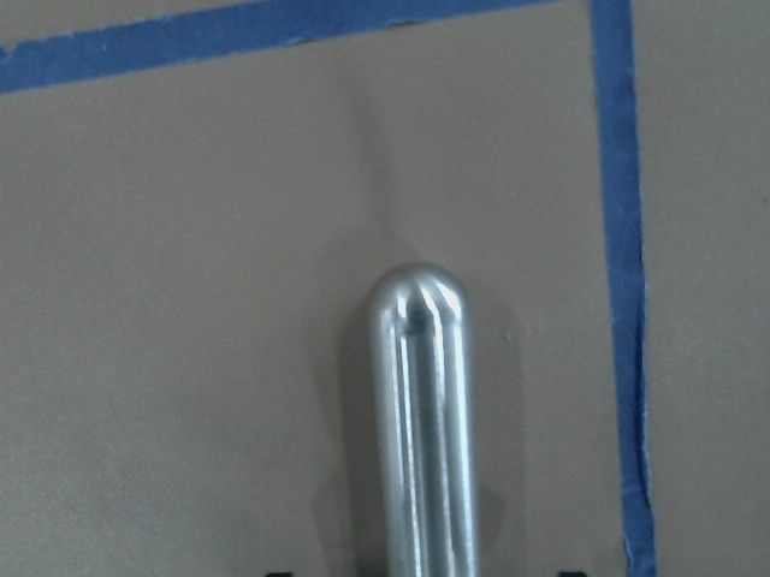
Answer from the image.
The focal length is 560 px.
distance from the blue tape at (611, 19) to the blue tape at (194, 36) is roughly 0.096 m
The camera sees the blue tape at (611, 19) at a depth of 0.130 m.
